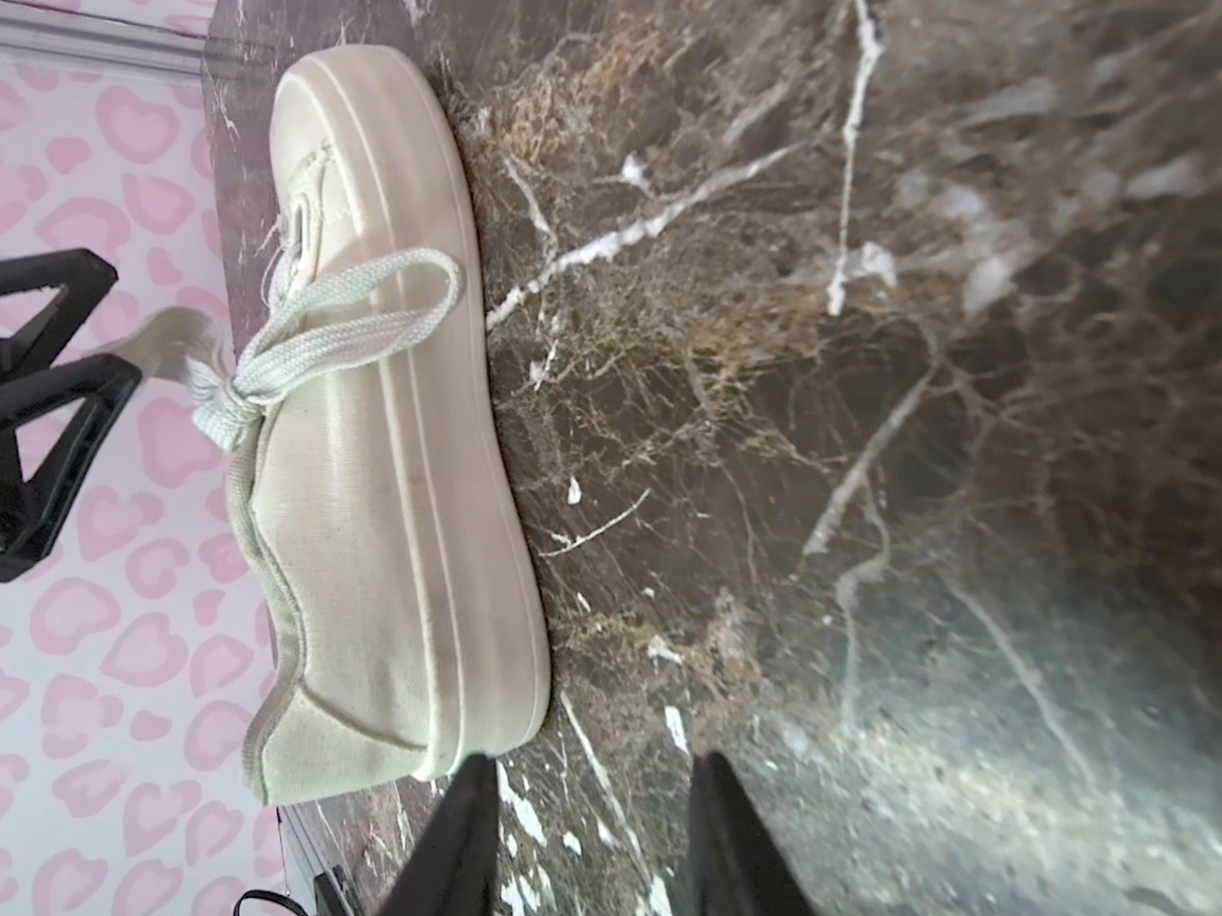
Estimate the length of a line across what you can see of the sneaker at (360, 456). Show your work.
Actual size ≈ 23.2 cm
Endpoints: (304, 59), (405, 774)
Apparent size = sqrt((405 - 304)^2 + (774 - 59)^2) = 722 px
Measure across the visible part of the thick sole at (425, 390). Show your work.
Actual size ≈ 23.7 cm
Endpoints: (358, 46), (497, 753)
Apparent size = sqrt((497 - 358)^2 + (753 - 46)^2) = 721 px
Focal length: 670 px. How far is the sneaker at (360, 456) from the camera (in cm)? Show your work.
Distance = focal length * actual size / apparent size = 670 * 23.2 / 722 = 21.5 cm
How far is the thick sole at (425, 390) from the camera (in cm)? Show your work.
Distance = focal length * actual size / apparent size = 670 * 23.7 / 721 = 22.0 cm
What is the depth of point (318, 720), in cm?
20.6
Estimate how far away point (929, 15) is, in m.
0.108
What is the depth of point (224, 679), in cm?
74.9
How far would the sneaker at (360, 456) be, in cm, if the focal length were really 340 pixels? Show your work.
Distance = focal length * actual size / apparent size = 340 * 23.2 / 722 = 10.9 cm
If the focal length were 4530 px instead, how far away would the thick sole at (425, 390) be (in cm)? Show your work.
Distance = focal length * actual size / apparent size = 4530 * 23.7 / 721 = 148.9 cm
